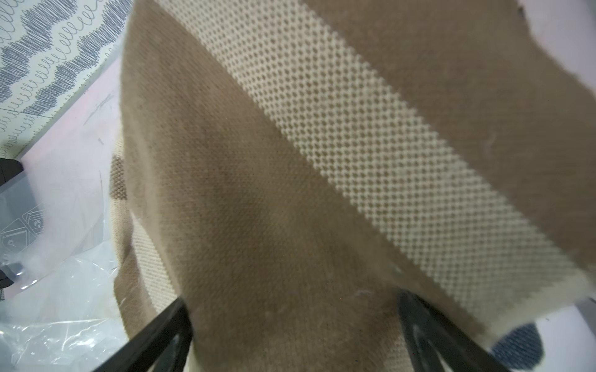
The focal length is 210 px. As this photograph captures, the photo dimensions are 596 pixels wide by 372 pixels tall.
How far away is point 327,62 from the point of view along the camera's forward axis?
63 millimetres

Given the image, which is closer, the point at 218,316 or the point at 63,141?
the point at 218,316

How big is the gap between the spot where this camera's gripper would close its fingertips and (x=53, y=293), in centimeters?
60.6

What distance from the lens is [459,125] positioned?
61mm

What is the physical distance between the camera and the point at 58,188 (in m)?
0.412

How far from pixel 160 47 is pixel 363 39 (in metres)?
0.072

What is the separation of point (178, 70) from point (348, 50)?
6.0cm

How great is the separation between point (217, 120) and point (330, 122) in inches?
1.63

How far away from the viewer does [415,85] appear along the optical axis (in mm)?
62

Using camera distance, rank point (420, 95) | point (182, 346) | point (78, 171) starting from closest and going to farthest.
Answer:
point (420, 95) < point (182, 346) < point (78, 171)

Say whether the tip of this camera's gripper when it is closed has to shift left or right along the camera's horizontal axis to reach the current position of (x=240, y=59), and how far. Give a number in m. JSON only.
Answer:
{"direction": "left", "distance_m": 0.019}

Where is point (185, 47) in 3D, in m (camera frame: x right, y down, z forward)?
(-0.039, -0.045, 0.074)

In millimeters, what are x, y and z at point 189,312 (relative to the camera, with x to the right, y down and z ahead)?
(-43, 50, 86)

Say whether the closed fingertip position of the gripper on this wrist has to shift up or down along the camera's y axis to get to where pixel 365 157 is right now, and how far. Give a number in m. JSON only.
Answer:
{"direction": "up", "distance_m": 0.058}

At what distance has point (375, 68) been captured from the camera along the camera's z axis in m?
0.062

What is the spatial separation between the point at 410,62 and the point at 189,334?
4.90 inches

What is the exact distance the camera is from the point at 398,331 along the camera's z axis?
9.4 centimetres

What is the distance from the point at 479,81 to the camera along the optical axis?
6.0cm

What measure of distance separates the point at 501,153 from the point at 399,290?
0.058m

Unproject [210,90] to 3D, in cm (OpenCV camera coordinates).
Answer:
(-3.1, -3.1, 7.5)

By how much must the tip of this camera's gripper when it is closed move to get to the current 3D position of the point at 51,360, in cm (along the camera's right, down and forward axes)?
(-49.4, 28.6, 32.8)

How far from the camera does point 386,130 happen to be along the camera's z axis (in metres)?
0.065

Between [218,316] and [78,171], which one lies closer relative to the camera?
[218,316]

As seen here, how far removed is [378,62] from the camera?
0.062 m

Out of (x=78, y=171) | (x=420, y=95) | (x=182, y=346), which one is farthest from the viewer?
(x=78, y=171)

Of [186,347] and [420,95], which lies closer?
[420,95]

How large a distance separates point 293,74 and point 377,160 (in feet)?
0.121
